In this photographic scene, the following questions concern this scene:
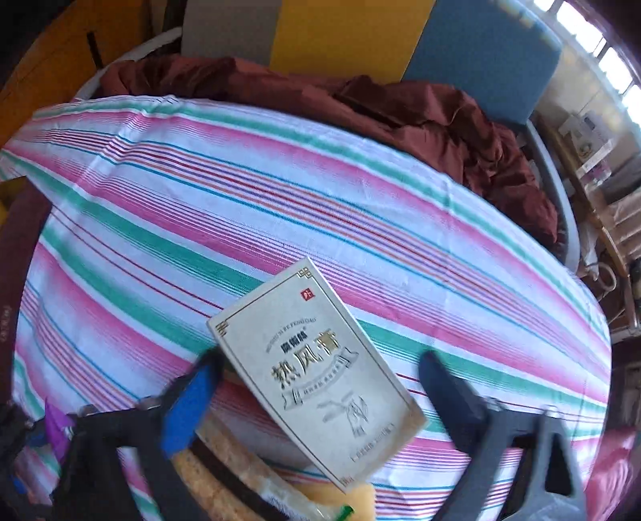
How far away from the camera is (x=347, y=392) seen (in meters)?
0.090

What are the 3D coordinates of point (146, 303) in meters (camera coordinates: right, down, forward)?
(-0.110, 0.015, 0.129)

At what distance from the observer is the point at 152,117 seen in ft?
0.599

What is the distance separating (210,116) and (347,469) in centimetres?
28.9

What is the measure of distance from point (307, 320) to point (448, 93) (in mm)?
383

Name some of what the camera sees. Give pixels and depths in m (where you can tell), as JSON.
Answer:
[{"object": "maroon blanket", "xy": [400, 116], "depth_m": 0.258}, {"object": "chair", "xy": [480, 52]}]

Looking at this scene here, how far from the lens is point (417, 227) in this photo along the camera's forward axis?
0.179 m

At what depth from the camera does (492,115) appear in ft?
1.422

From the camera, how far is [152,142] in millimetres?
167

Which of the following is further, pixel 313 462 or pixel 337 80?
pixel 337 80

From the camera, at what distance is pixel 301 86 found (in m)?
0.200

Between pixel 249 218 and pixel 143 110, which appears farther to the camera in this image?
pixel 143 110

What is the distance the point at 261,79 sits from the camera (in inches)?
7.48

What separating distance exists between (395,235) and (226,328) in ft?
0.442

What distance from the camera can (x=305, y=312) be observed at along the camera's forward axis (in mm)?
97

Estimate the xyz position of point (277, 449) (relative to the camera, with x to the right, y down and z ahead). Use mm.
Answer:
(-24, 99, 119)

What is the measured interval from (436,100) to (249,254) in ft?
1.109

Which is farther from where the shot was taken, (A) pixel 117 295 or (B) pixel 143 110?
(B) pixel 143 110
